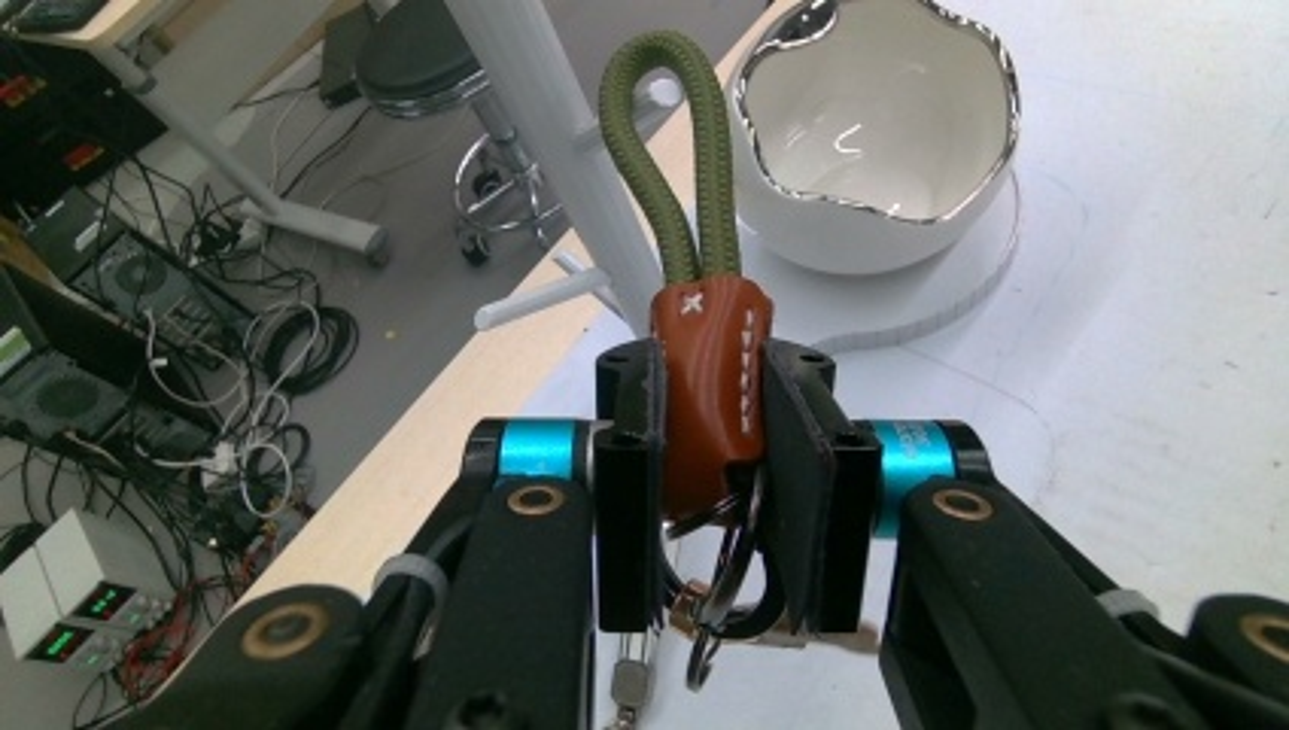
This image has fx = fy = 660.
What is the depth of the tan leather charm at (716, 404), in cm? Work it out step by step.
Real size ≈ 3.2 cm
Edge pixels: (709, 279), (722, 497)
Apparent size = √((722 − 709)² + (497 − 279)²) = 218 px
Depth = focal length × real size / apparent size = 660 × 3.2 / 218 = 9.7 cm
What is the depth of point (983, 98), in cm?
30.2
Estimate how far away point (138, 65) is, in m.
1.268
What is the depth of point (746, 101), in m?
0.295
